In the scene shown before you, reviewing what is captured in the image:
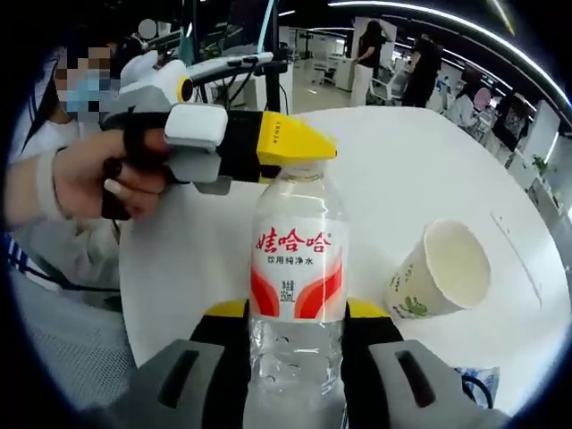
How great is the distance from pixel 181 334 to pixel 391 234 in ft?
0.78

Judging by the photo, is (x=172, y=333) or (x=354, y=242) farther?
(x=354, y=242)

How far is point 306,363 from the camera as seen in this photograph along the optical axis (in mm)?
67

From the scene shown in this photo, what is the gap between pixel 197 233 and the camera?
18.9cm

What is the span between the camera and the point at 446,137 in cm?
42.1

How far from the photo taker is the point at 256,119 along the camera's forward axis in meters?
0.10

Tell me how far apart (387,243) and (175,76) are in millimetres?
255

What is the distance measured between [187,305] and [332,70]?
14.778 feet

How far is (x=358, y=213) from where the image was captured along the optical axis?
21.2cm

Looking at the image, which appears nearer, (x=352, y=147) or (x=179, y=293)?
(x=179, y=293)

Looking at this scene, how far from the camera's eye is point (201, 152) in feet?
0.34

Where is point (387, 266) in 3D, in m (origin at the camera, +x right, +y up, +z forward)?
(0.094, -0.048, 0.170)

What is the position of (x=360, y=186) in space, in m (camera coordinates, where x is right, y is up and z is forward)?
(0.089, 0.043, 0.240)

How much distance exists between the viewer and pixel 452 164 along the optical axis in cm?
31.4

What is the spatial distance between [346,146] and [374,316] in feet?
0.95

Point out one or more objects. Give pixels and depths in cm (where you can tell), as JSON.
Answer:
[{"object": "white counter", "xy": [420, 169], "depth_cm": 28.0}, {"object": "paper cup", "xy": [441, 272], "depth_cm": 8.4}, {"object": "small crumpled wrapper", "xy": [488, 375]}, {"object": "water bottle", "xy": [298, 268]}]

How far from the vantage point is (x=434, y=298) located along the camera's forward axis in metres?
0.08

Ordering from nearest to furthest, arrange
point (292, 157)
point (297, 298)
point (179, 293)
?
point (297, 298) < point (292, 157) < point (179, 293)
